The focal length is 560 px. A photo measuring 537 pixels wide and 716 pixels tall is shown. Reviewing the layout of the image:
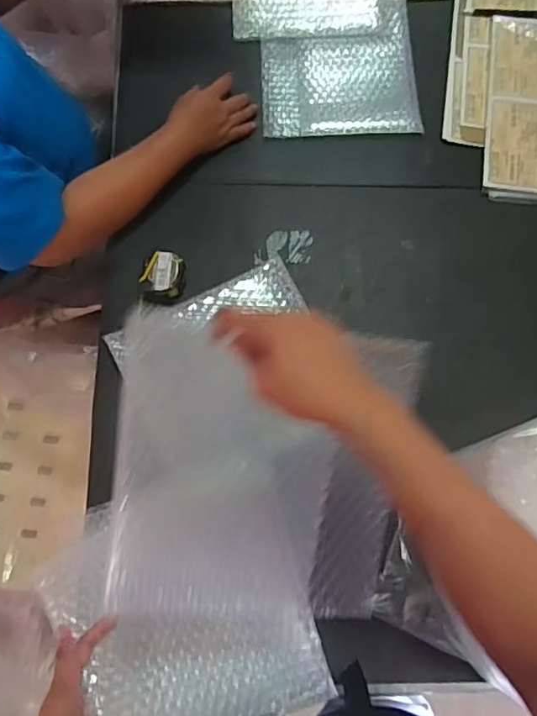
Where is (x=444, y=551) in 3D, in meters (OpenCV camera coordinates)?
(0.112, 0.123, 0.362)

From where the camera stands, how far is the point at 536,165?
30.94 inches

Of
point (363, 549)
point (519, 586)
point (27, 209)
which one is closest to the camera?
point (519, 586)

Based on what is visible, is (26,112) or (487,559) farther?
(26,112)

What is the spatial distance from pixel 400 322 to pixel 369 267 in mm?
85

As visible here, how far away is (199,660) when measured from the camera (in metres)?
0.605

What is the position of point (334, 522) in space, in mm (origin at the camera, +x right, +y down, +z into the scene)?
(58, 143, 495)

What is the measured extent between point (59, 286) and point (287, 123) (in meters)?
0.445

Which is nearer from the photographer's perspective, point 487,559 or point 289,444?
point 487,559

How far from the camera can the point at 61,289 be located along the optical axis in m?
0.915

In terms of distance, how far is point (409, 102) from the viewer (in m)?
0.806

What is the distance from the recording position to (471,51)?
0.839m

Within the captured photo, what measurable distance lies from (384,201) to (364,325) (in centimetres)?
18.3

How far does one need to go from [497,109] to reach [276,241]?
1.268 feet

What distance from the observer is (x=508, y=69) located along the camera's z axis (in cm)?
82.6

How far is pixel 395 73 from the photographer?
81.8 cm

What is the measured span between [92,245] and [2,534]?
0.527 metres

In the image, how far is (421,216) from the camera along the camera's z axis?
0.786m

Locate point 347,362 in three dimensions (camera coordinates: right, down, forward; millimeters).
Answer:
(54, 3, 382)

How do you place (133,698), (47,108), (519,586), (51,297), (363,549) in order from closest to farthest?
1. (519,586)
2. (363,549)
3. (133,698)
4. (47,108)
5. (51,297)

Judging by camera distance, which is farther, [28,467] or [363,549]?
[28,467]

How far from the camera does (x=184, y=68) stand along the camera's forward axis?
2.750 ft

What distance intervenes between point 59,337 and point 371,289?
622 millimetres
